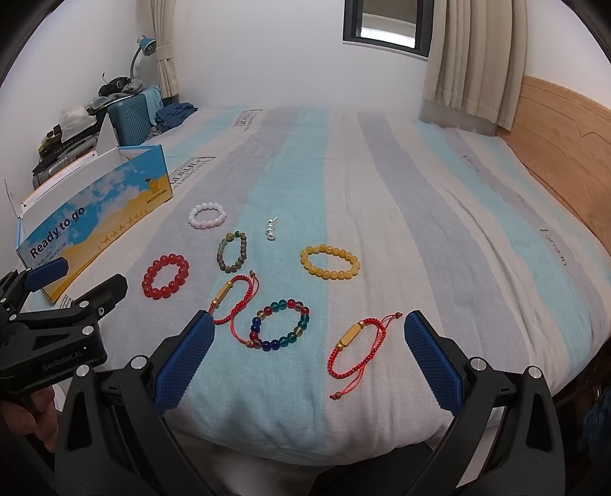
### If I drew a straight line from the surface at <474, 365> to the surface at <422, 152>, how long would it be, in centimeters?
89.1

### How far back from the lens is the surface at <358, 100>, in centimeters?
107.3

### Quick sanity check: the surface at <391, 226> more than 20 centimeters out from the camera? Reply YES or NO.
YES.

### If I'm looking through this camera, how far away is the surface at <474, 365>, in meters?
0.059

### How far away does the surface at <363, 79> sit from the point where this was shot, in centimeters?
99.3

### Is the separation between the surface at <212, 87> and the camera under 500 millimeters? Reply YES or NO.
NO.

